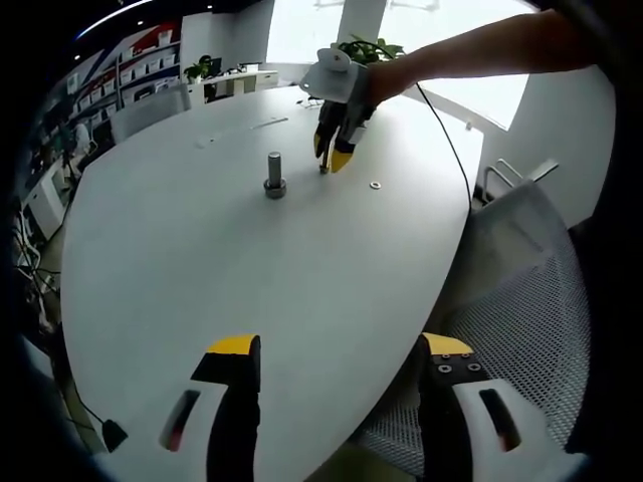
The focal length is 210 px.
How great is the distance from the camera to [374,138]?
1.788ft

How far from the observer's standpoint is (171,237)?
0.771 ft

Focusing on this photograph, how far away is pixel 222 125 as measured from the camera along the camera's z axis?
0.524 meters

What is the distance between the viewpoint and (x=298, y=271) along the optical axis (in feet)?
0.767

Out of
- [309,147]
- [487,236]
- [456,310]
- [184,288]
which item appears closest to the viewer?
[184,288]

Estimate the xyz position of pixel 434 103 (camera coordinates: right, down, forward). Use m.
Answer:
(1.191, -1.676, 1.892)

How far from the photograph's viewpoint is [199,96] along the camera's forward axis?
1702mm

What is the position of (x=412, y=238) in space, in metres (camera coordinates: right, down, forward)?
(0.114, -0.011, 0.294)

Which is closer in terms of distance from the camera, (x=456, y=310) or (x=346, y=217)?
(x=456, y=310)

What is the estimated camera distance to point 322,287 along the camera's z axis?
22.5 centimetres

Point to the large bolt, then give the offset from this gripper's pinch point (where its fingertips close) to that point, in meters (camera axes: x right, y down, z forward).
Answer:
[272, 178], offset (-0.092, -0.157, 0.174)

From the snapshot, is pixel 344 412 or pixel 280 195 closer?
pixel 344 412

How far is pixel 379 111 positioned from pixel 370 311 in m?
0.926

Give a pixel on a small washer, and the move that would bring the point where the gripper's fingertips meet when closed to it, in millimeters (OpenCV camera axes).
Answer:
(376, 185), offset (74, -169, 257)

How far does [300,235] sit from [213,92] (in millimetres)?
3668

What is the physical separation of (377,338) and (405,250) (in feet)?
0.427

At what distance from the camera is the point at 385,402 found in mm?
153

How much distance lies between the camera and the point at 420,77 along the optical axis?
0.212 m

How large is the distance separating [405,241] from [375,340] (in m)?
0.150
